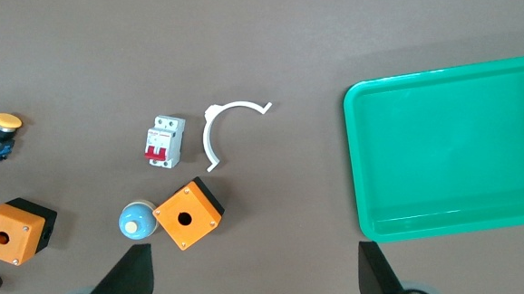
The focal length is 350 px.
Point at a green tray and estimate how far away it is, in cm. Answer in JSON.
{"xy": [459, 147], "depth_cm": 56.7}
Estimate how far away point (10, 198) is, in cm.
61.7
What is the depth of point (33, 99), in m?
0.592
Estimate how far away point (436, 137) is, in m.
0.567
